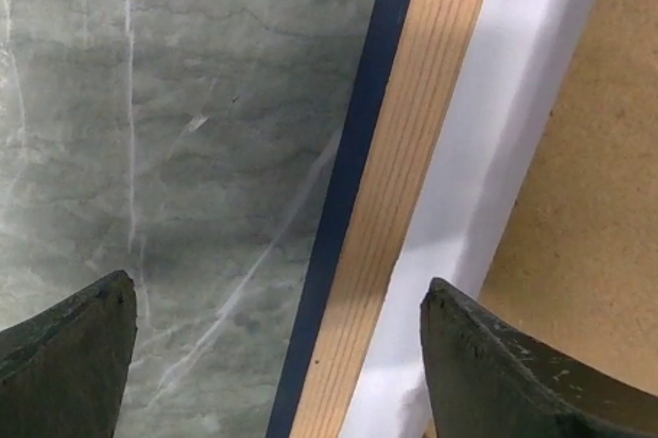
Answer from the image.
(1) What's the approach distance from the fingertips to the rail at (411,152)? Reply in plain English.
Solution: Measured along the approach axis, the fingertips are short of the rail at (411,152) by 2.0 centimetres.
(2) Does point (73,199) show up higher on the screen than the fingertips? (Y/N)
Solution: Y.
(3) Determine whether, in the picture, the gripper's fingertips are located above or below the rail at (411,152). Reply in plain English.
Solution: The gripper's fingertips appear below the rail at (411,152) in the picture.
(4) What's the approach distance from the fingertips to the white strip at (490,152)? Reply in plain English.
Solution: Measured along the approach axis, the fingertips are short of the white strip at (490,152) by 2.9 centimetres.
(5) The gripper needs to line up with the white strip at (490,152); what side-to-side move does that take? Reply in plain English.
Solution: Centering the tool tip on the white strip at (490,152) calls for a sideways translation of 5.2 centimetres to the right.
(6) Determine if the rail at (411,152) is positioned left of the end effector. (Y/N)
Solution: N
